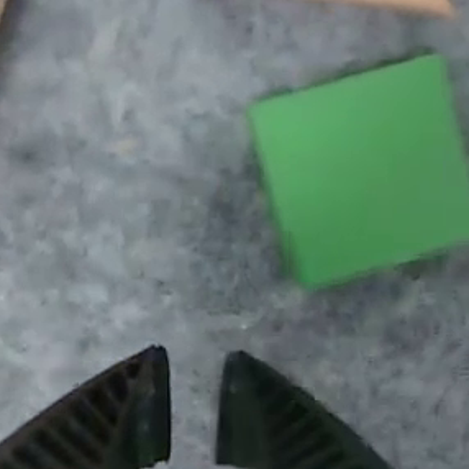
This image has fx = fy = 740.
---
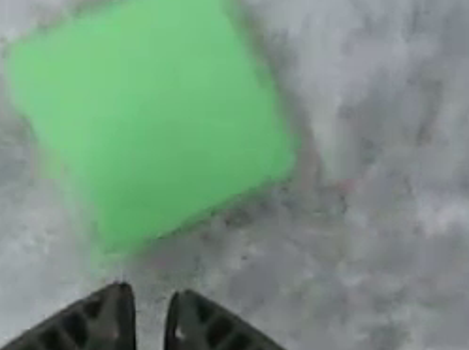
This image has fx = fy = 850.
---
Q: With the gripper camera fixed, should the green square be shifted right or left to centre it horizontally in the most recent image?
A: right
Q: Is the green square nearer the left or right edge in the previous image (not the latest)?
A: right
